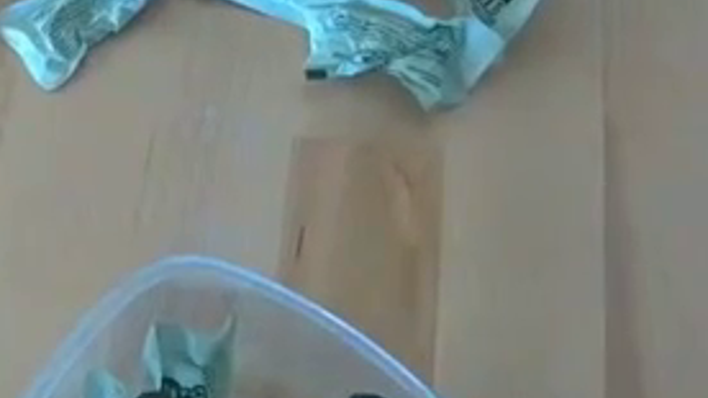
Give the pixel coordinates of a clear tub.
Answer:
(111, 358)

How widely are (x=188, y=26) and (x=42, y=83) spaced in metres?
0.048

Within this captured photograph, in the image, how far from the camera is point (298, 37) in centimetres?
25.9

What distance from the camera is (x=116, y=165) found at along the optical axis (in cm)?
23.8

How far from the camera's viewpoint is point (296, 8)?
10.13 inches

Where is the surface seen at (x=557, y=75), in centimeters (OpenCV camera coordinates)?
(5.7, -3.5, 26.0)

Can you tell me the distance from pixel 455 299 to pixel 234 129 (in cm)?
7.9

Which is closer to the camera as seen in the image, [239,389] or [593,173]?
[239,389]

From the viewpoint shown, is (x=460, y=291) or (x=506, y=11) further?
(x=506, y=11)

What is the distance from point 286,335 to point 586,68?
0.118 meters

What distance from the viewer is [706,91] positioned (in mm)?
262

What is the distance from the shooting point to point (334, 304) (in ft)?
0.746

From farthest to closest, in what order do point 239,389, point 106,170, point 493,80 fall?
point 493,80 → point 106,170 → point 239,389

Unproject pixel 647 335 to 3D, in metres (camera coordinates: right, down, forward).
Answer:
(0.075, 0.036, 0.232)

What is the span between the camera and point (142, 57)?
252 millimetres

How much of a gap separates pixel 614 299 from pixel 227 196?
4.23 inches

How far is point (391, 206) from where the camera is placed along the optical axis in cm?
24.0

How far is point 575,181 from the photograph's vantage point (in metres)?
0.248
